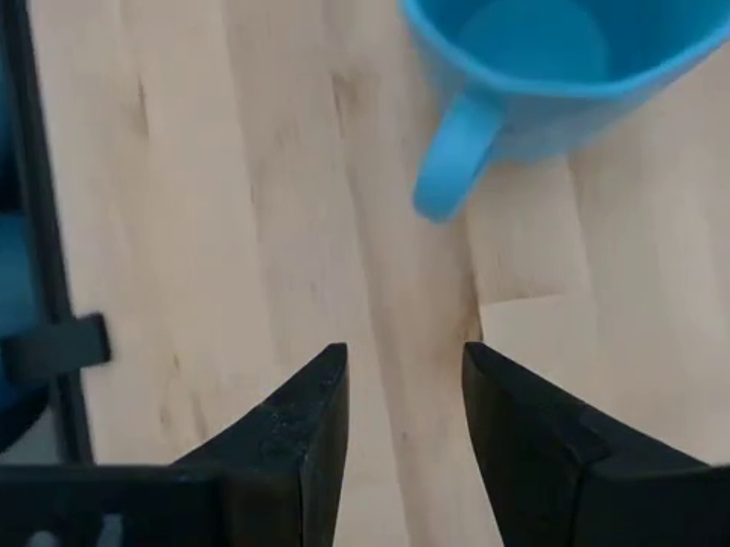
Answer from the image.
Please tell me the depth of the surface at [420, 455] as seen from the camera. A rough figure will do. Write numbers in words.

twenty-one centimetres

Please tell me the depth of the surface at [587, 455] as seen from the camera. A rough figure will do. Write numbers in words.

six centimetres

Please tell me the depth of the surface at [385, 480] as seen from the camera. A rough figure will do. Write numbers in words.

twenty-one centimetres

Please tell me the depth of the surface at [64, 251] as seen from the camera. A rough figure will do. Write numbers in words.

twenty-four centimetres

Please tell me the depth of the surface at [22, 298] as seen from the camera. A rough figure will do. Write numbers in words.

forty centimetres

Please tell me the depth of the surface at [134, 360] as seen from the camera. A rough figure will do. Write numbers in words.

twenty-three centimetres

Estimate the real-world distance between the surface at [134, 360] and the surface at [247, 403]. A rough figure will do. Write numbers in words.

six centimetres

